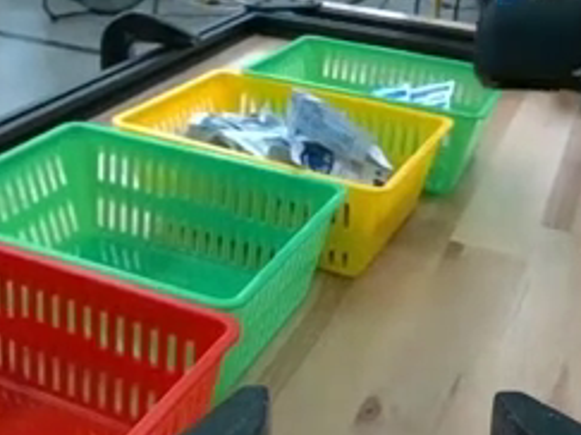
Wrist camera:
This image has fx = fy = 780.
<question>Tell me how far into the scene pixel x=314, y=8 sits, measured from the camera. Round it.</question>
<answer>88 cm</answer>
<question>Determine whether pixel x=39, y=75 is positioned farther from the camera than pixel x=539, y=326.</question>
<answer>yes</answer>
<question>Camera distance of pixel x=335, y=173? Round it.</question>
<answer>43 cm</answer>
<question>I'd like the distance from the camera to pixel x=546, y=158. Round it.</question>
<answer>57 cm</answer>
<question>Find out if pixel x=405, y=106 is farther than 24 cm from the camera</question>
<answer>yes</answer>
